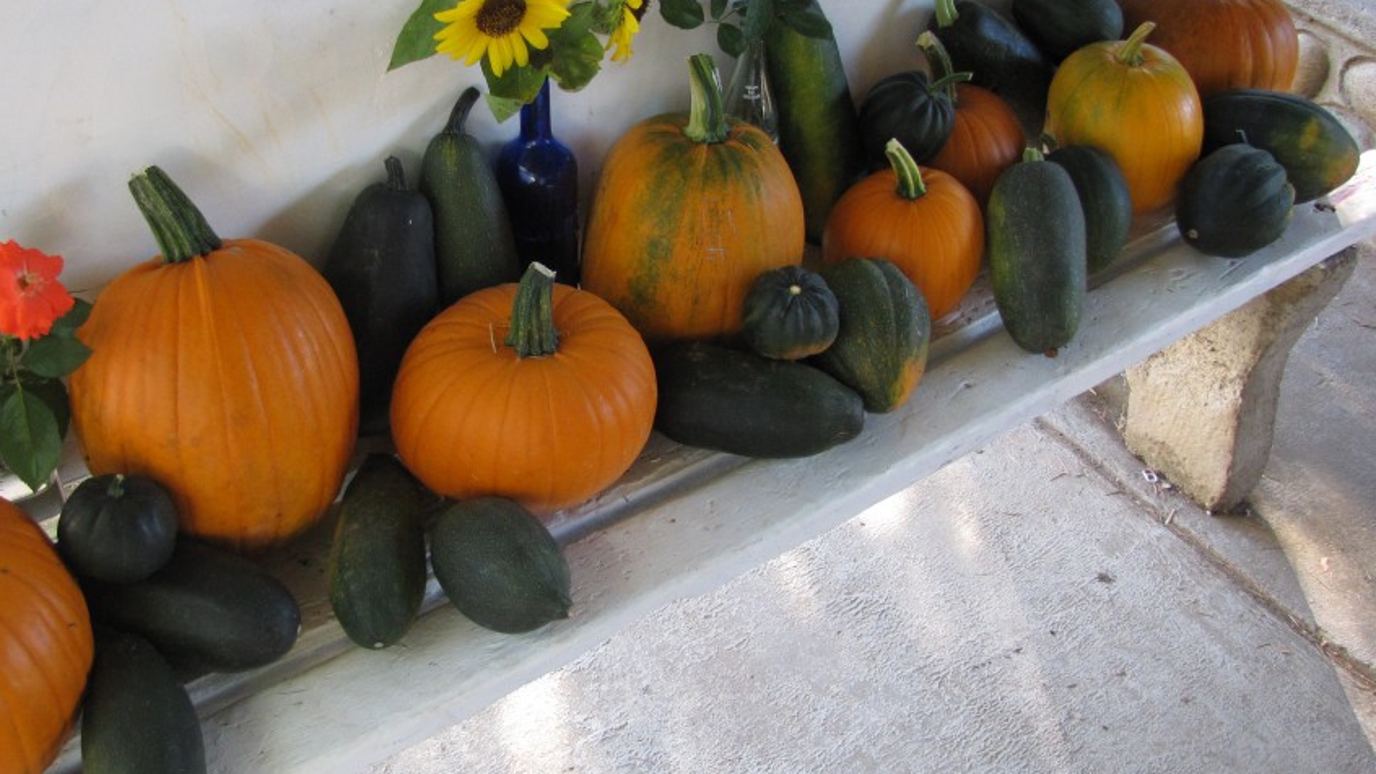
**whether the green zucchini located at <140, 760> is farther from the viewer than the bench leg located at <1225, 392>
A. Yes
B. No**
B. No

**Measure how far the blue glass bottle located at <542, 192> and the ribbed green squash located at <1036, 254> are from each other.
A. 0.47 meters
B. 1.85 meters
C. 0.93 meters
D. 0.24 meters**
A. 0.47 meters

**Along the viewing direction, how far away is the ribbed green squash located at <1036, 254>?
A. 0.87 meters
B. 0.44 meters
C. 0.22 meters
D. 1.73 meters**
D. 1.73 meters

